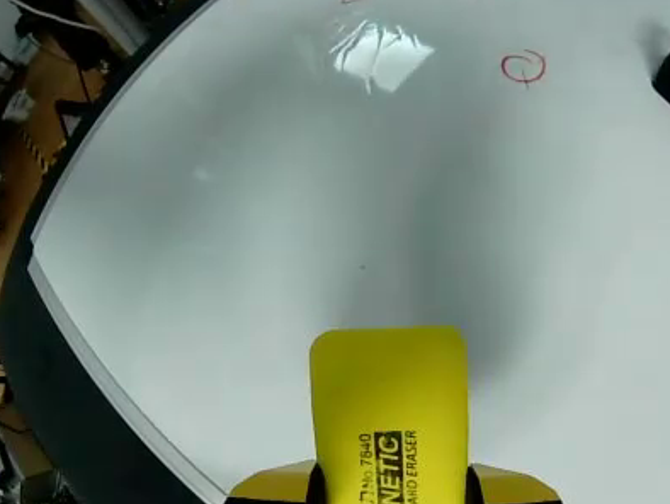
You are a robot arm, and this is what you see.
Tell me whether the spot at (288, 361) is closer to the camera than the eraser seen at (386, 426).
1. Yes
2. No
2

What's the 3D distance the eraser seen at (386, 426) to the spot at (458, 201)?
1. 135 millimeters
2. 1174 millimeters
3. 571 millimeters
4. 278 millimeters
1

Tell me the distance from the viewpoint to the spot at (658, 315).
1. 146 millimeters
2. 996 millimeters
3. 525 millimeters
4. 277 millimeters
1

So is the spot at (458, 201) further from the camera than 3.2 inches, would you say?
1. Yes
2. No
1

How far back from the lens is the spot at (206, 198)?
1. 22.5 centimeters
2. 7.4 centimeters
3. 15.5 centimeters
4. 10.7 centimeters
1

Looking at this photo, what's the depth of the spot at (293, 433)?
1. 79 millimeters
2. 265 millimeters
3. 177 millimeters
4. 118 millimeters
3

